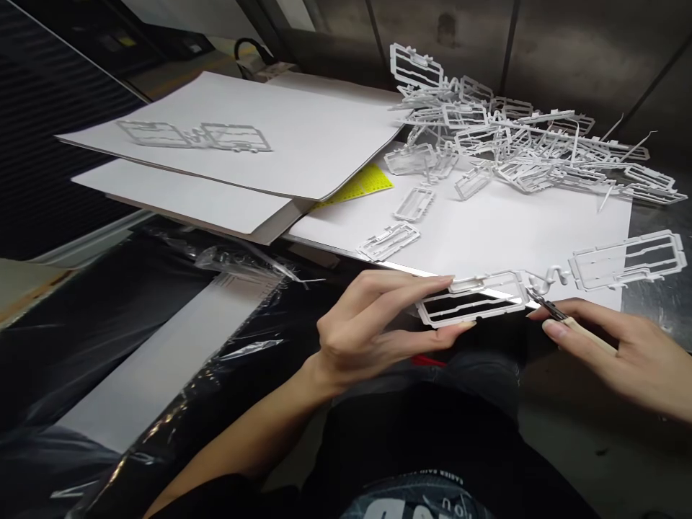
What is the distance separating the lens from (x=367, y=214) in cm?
39.3

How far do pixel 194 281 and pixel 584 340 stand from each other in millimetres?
926

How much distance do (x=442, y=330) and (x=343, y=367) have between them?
0.079m

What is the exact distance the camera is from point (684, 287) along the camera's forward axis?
0.147 m

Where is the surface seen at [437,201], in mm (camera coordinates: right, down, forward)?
(137, -128, 355)

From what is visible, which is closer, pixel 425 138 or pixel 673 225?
pixel 673 225

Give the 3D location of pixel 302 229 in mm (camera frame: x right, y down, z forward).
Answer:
(-58, -61, 420)

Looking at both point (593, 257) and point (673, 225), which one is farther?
point (673, 225)

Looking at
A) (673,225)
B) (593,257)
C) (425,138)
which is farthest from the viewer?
(425,138)

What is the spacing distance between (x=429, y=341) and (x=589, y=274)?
0.474 ft

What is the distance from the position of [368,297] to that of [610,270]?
18.5 centimetres

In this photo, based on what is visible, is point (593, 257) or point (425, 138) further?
point (425, 138)

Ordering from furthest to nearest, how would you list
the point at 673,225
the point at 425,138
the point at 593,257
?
the point at 425,138, the point at 673,225, the point at 593,257

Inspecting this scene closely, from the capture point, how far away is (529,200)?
0.960ft

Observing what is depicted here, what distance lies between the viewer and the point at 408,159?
0.404 meters

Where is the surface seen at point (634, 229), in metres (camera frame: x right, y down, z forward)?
(0.419, -0.064, 0.204)

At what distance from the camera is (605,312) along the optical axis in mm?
111

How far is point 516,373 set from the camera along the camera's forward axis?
1.232 feet

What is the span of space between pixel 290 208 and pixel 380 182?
150 millimetres

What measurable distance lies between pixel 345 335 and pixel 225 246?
491 mm

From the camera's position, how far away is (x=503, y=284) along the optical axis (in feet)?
0.478

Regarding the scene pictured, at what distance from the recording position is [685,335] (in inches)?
5.19

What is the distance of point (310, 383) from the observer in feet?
0.740
